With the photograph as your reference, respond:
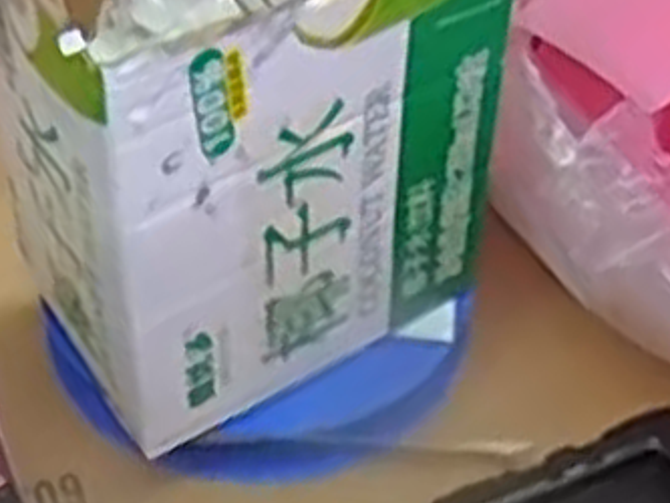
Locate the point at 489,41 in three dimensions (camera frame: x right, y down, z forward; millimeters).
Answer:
(61, -83, 573)

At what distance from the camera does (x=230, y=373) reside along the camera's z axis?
1.967 feet

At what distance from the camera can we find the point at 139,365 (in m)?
0.571

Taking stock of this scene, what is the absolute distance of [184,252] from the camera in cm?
53.8

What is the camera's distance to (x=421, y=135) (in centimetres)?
59.0

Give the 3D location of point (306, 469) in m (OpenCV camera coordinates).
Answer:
(-0.013, 0.098, 0.650)

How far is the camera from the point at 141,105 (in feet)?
1.568

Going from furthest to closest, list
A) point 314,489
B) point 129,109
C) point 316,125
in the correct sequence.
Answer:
point 314,489 > point 316,125 > point 129,109

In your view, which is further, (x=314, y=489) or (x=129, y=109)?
(x=314, y=489)

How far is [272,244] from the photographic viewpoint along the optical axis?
1.877 feet

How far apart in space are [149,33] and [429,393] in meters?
0.204

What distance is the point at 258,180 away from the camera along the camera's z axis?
1.770ft

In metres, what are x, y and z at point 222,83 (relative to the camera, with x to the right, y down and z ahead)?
(-0.039, -0.058, 0.498)

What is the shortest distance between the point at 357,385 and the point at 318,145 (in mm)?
140

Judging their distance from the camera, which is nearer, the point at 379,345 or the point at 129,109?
the point at 129,109

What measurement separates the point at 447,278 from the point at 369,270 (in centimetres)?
5.2

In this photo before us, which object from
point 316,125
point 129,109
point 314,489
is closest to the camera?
point 129,109

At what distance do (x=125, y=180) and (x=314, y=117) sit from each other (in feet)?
0.263

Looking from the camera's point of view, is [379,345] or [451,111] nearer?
[451,111]

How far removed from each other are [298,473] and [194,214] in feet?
0.563

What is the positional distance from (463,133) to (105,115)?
0.596 feet

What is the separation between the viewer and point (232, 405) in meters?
0.612

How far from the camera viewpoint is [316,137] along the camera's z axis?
552 millimetres
